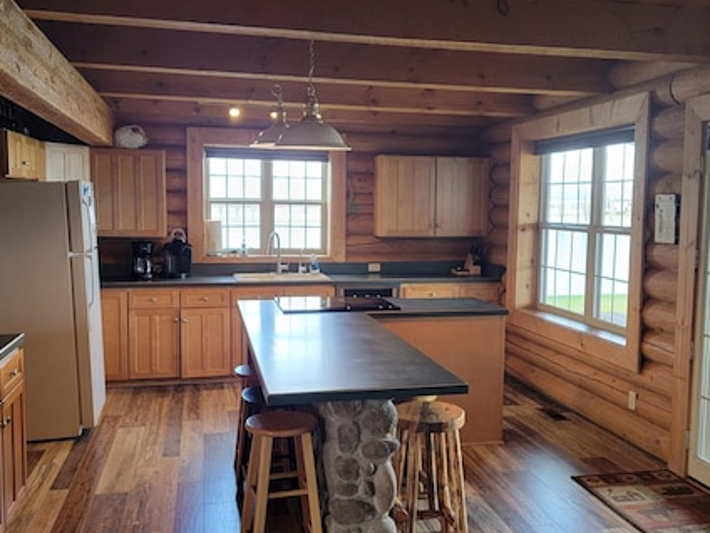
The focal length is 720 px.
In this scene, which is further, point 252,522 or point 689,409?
point 689,409

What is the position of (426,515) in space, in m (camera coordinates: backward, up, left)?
(-3.13, -1.09, -0.31)

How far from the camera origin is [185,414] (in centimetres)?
521

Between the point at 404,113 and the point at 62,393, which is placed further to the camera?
the point at 404,113

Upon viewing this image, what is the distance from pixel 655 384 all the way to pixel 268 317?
2.35 meters

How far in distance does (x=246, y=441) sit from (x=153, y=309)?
2279mm

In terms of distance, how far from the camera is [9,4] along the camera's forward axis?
273 centimetres

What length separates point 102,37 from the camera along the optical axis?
3915mm

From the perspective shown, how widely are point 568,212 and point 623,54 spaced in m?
2.21

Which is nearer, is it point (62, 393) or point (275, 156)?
point (62, 393)

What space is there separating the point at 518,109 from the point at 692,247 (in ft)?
7.47

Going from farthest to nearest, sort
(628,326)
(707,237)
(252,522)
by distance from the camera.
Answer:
(628,326) → (707,237) → (252,522)

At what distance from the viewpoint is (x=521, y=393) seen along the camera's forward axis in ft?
19.0

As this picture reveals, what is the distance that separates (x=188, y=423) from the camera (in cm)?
500

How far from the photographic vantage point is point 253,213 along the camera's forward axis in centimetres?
680

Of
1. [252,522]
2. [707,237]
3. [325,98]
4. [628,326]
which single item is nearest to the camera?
[252,522]

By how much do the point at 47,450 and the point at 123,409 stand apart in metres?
0.91

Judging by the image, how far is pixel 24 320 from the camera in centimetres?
441

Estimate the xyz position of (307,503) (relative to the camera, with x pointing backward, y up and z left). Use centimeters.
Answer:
(-327, -108, 22)

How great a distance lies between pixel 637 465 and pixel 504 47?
250 cm

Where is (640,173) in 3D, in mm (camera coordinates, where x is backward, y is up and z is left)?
(-4409, 567, -1748)

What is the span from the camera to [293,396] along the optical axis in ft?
8.21

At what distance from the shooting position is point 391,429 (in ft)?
9.61
